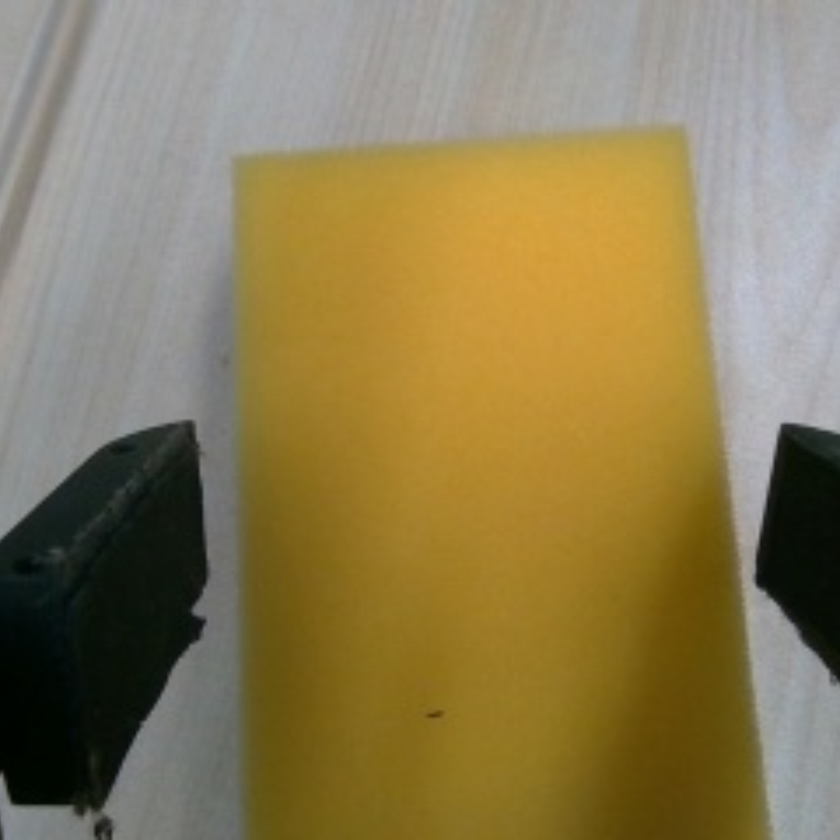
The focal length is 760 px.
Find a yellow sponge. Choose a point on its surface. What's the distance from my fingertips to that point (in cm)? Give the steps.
Where the fingertips would meet: at (481, 470), depth ≈ 11.4 cm
Yellow sponge: at (495, 684), depth ≈ 10.1 cm
Ahead = object depth - fingertip depth = 10.1 - 11.4 = -1.3 cm
Right of the fingertips ≈ 0.1 cm
Down from the fingertips ≈ 2.8 cm
Distance = √(ahead² + right² + down²) = √((-1.3)² + 0.1² + 2.8²) = 3.1 cm
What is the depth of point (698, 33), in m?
0.155
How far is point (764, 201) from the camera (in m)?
0.148
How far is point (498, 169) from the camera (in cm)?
11.3
